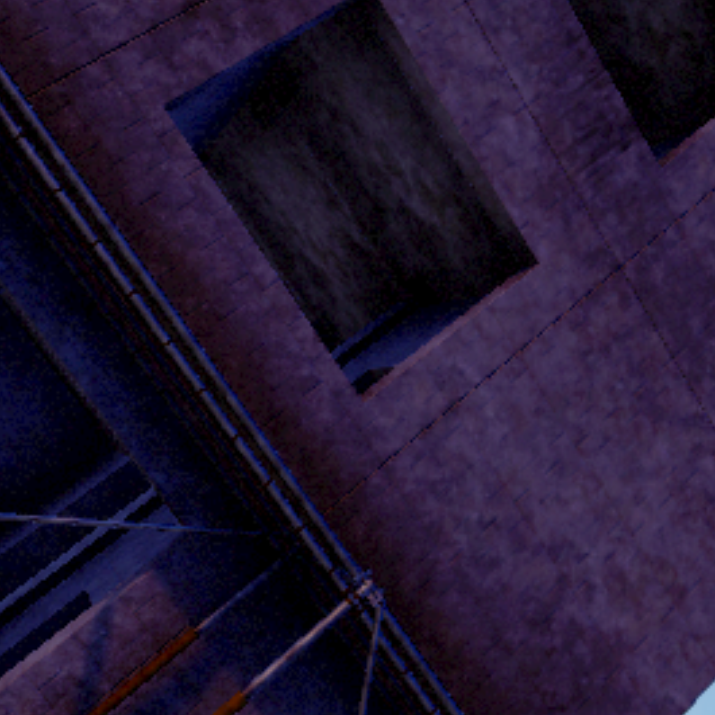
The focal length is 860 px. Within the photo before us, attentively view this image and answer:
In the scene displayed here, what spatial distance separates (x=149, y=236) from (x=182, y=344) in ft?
5.02

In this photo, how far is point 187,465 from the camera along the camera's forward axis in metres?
6.86

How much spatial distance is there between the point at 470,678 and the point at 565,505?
1806 millimetres

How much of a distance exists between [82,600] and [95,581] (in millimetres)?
228

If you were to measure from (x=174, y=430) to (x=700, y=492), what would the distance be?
535 centimetres

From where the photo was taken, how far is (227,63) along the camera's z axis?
711 cm

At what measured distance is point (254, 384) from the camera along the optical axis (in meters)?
7.08

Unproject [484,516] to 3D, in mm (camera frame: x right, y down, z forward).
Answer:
(1159, 1459, 7813)

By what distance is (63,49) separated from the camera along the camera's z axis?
6.64m

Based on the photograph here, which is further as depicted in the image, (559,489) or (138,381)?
(559,489)

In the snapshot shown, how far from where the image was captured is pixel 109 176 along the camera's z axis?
22.1ft

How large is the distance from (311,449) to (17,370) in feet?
40.1

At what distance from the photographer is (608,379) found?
838 cm

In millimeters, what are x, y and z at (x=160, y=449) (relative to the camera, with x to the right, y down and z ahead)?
(-1538, 731, 6786)

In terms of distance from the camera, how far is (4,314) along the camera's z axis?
17.5m

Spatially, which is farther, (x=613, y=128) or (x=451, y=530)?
(x=613, y=128)

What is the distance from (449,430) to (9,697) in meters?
4.08

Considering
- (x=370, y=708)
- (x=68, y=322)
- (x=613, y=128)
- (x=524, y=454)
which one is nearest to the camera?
(x=68, y=322)

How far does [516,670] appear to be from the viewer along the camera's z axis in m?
7.87

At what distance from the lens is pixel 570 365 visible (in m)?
8.22

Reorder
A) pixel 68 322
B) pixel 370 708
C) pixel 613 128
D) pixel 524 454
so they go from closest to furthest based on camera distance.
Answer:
pixel 68 322
pixel 370 708
pixel 524 454
pixel 613 128

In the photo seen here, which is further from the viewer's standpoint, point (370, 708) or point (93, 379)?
point (370, 708)

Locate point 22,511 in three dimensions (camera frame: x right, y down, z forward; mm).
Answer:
(-6703, 3120, 17396)
